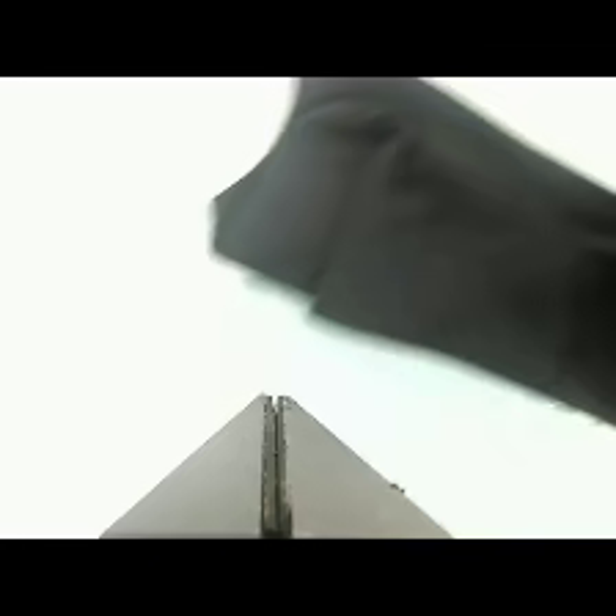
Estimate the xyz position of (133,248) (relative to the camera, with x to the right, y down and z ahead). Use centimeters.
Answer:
(-9.4, -4.3, 40.6)

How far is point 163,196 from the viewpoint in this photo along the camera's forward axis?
1.345 ft

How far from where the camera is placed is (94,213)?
401mm

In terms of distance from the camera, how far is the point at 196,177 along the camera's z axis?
1.361 ft

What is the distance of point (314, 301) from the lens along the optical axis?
1.399ft

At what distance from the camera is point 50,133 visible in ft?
1.293

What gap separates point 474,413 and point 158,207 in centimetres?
25.6

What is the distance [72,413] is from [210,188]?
0.163 metres

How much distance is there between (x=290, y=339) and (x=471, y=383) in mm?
134

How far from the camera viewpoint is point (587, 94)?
48.0 cm

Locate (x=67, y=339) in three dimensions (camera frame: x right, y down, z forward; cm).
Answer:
(-13.2, 1.3, 39.8)

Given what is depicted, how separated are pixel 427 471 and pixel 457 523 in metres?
0.043

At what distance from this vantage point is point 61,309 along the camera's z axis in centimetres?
39.7

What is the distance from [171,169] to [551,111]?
275 mm

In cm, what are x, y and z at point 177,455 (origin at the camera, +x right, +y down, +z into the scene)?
(-6.9, 8.6, 41.4)

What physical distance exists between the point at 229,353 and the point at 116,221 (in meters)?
0.107

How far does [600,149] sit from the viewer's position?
0.484 m

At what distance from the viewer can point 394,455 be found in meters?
0.447
